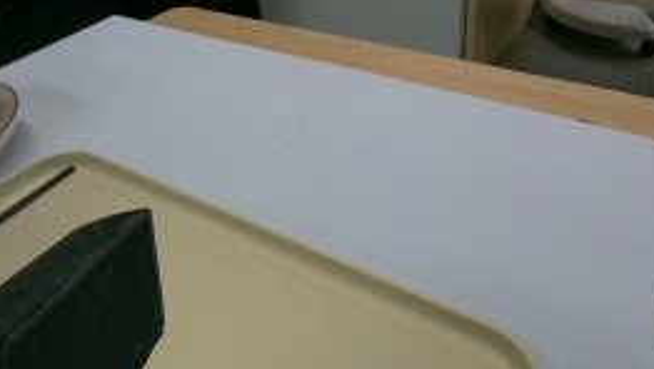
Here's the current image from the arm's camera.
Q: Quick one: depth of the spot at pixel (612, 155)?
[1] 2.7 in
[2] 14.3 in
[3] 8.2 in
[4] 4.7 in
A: 2
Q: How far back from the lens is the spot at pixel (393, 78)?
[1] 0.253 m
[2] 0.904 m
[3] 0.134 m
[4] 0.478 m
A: 4
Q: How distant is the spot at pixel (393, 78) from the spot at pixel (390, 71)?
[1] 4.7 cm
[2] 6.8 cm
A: 1
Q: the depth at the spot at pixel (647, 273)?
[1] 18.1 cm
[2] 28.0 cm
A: 2
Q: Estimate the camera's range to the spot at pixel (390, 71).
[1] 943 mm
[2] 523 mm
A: 2
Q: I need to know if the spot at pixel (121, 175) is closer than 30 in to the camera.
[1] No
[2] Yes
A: 2
